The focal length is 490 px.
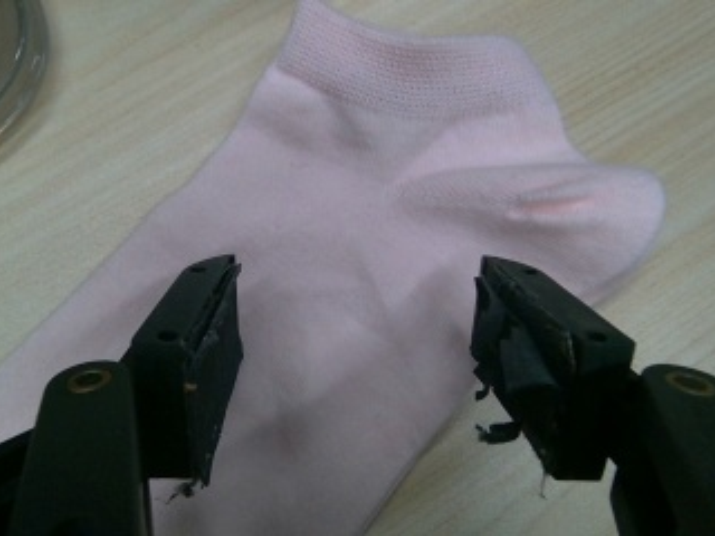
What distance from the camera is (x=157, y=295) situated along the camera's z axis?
10.9cm

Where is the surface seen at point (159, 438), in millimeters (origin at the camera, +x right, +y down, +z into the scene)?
(-28, 24, 65)

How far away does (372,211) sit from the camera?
0.402 feet

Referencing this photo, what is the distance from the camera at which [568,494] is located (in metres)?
0.111

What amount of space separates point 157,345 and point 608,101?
0.444 ft

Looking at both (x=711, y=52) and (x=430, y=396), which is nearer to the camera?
(x=430, y=396)

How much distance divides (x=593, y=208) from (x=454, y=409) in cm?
6.4

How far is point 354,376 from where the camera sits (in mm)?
112

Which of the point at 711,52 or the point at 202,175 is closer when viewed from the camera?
the point at 202,175

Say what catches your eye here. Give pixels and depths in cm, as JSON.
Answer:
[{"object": "pink sock", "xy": [369, 257], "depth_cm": 11.9}]

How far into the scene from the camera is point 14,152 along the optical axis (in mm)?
114

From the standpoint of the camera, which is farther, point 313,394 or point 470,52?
point 470,52

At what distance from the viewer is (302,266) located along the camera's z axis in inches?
4.60

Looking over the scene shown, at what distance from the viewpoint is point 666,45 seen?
14.7cm

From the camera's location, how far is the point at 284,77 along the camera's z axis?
0.423 feet

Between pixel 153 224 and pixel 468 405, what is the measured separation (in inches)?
3.38

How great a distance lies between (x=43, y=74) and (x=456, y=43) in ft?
0.370

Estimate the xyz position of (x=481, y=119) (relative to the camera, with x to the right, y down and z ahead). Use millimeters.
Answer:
(33, -40, 133)
